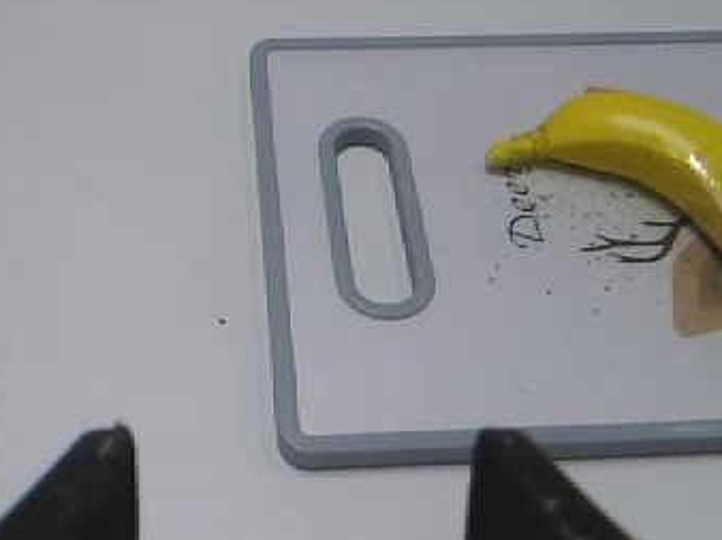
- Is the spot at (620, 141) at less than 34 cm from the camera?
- Nope
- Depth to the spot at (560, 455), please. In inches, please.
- 4.4 in or so.
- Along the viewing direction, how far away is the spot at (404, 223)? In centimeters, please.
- 45.6 cm.
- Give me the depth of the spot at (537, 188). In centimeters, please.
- That's 47.4 cm.
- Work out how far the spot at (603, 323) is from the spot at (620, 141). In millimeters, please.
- Estimated: 84 mm.
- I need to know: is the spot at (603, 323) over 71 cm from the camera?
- Nope
